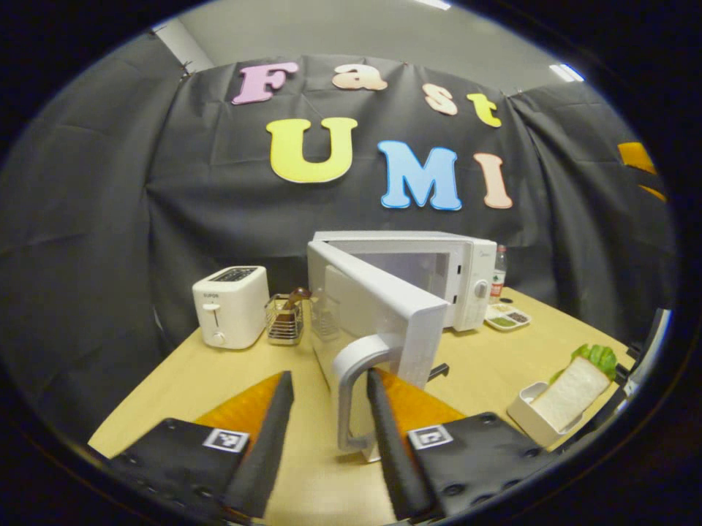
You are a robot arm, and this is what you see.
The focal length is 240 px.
<question>So how far away from us is the spot at x=453, y=132 in this picture in millimeters? Answer in JSON.</question>
<answer>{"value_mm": 856}</answer>
<question>What's the camera's distance to the spot at x=268, y=147 in millimeters? Answer in JSON.</question>
<answer>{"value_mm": 729}</answer>
<question>Answer this for the image: the spot at x=212, y=216 closer to the camera than the spot at x=259, y=355? Answer in JSON.</question>
<answer>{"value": false}</answer>
